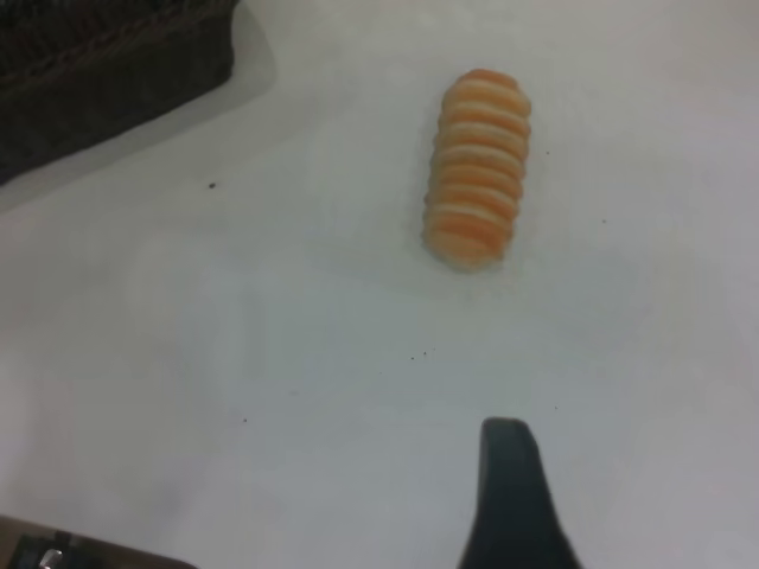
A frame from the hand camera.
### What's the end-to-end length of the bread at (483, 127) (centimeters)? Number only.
14.2

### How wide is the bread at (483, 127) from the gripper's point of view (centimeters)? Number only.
6.2

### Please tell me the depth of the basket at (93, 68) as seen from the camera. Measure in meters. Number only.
0.457

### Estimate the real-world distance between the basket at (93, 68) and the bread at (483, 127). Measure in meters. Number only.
0.253

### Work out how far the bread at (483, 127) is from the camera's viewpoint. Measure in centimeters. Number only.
48.3

